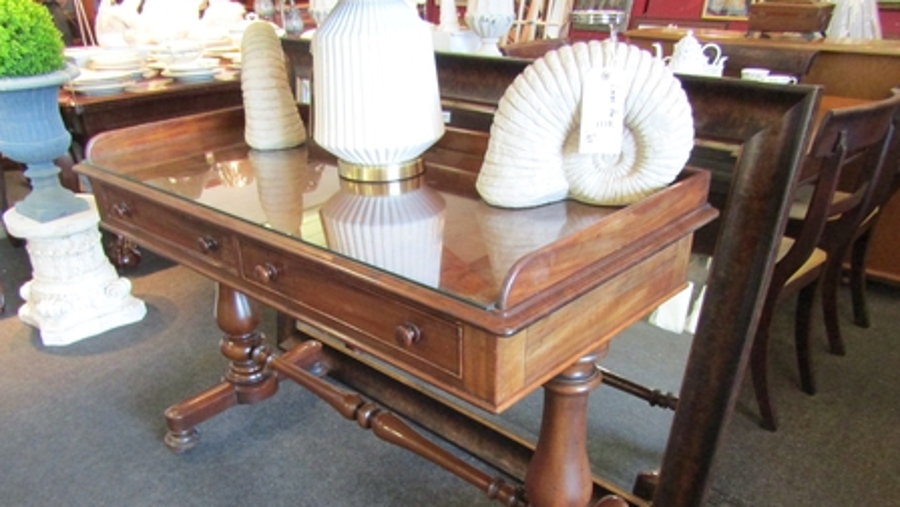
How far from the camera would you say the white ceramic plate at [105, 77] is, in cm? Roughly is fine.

around 307 centimeters

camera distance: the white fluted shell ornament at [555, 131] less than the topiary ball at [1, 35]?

yes

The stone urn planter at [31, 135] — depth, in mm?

around 2637 millimeters

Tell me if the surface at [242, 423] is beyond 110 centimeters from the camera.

yes

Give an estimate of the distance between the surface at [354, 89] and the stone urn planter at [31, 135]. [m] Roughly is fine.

around 1.50 meters

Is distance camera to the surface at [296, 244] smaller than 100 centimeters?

no

